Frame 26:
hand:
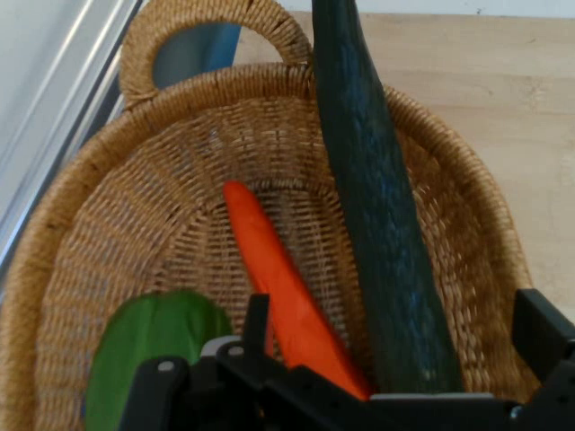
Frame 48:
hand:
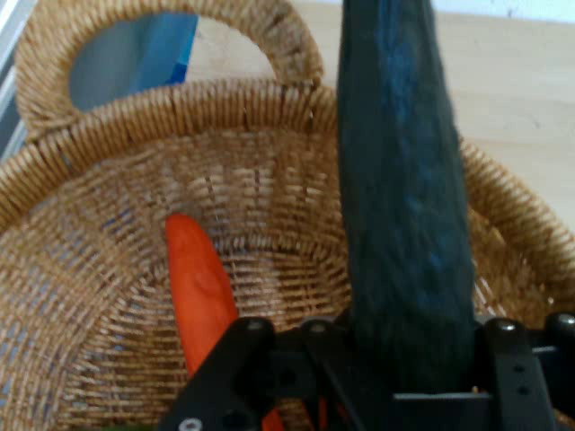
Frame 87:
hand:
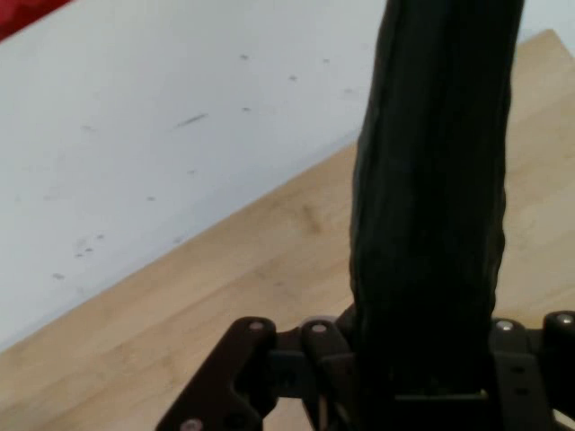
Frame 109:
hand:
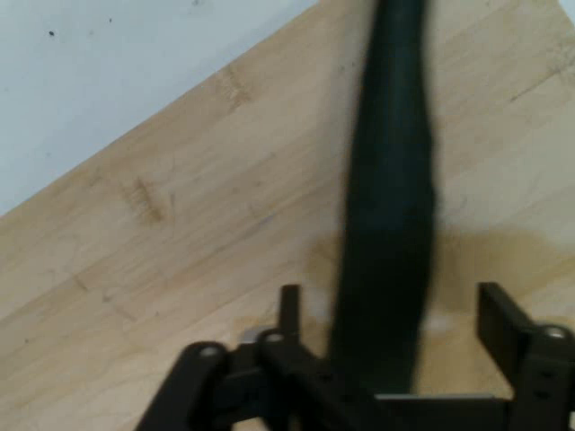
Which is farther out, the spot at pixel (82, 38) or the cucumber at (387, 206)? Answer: The spot at pixel (82, 38).
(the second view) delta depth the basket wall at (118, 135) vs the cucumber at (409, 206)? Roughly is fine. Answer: Around 90 millimeters.
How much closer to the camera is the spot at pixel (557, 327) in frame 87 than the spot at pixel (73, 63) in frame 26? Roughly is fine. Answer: 337 millimeters.
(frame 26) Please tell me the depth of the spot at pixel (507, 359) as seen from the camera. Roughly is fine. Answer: Around 255 millimeters.
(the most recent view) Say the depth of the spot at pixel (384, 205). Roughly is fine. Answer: Around 219 millimeters.
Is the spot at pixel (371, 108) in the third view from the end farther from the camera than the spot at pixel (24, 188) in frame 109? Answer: No.
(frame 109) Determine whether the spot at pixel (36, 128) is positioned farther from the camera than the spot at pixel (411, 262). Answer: Yes.
